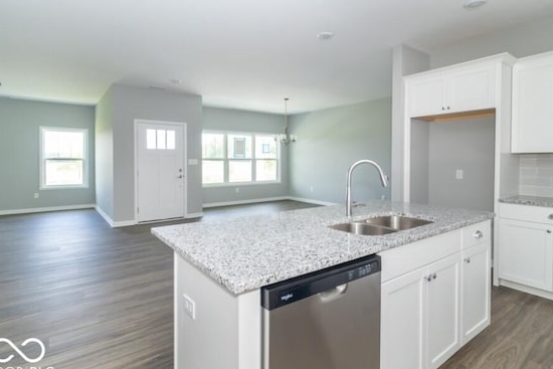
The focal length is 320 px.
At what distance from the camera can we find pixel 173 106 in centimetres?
661

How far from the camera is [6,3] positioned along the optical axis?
2.84 metres

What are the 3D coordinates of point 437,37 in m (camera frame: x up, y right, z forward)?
(1.64, 1.80, 3.48)

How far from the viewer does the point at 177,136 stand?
6.72 metres

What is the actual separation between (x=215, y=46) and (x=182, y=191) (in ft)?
12.2

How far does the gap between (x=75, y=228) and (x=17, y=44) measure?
3.18 m

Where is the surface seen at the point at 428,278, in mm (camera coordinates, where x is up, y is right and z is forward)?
(-503, 822, 1708)

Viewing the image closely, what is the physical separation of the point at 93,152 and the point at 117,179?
8.90ft

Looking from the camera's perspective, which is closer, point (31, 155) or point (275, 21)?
point (275, 21)

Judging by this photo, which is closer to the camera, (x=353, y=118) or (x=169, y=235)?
(x=169, y=235)

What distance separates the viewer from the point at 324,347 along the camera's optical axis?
124 centimetres

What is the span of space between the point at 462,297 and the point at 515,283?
157cm

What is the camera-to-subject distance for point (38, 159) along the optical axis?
747 centimetres

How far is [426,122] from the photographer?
12.9 feet

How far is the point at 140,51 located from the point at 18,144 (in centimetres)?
518

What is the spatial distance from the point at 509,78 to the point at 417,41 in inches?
41.7

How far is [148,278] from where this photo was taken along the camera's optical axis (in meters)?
3.44

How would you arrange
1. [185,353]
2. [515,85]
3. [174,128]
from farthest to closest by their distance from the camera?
1. [174,128]
2. [515,85]
3. [185,353]

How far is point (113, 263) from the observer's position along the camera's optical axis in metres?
3.88

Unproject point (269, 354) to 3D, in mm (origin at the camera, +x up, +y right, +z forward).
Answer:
(-568, -21, 1078)

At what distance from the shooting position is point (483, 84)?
119 inches

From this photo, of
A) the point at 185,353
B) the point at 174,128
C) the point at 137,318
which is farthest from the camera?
the point at 174,128
